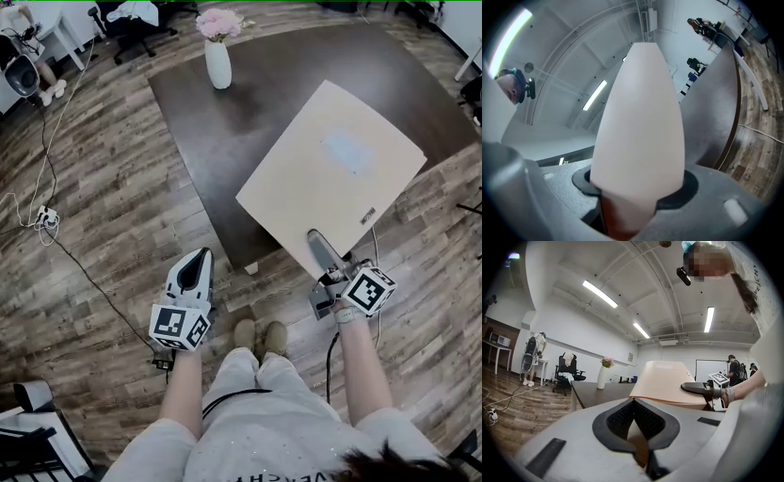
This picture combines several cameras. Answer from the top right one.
The estimated depth of the point at (577, 115) from the camera is 2.49 meters.
From the lens, the point at (569, 92) is about 1.85 meters away.
In camera coordinates, the point at (570, 103) has a depth of 2.14 meters.
The camera is separated from the point at (602, 66) by 2.23 meters.
The camera is separated from the point at (590, 60) by 1.74 meters.
